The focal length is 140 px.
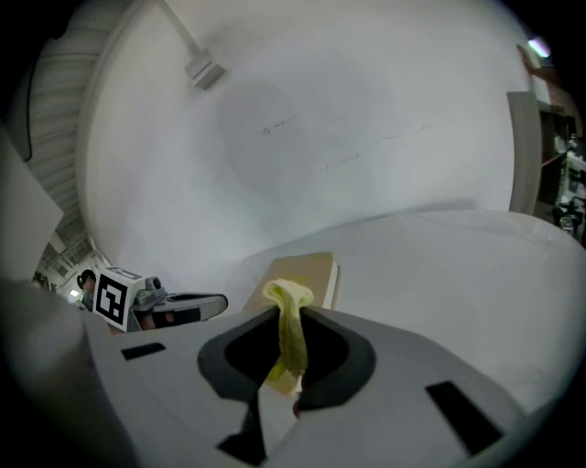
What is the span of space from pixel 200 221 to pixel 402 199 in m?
0.684

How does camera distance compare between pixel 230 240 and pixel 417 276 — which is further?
pixel 230 240

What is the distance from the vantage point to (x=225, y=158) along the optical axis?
34.1cm

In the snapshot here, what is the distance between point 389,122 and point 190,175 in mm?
593

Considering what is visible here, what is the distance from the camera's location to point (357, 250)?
28.0 centimetres

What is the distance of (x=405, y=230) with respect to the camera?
0.251 metres

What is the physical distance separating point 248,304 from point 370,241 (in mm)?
283

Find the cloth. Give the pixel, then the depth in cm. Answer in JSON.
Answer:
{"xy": [289, 334], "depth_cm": 8.9}

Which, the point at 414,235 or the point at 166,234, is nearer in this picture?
the point at 414,235

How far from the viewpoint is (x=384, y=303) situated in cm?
16.7

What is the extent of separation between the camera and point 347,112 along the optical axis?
0.803 ft

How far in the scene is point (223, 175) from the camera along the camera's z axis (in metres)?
0.370

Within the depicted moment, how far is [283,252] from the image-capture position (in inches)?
16.42

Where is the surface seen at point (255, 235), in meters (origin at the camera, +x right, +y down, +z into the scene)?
(-0.128, -0.002, 0.465)

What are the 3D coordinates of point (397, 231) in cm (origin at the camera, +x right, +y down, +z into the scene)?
(23.2, -1.0, 26.1)

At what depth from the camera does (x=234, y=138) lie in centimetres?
31.0

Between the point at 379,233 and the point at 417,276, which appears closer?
the point at 417,276

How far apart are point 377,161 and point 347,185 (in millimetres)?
100
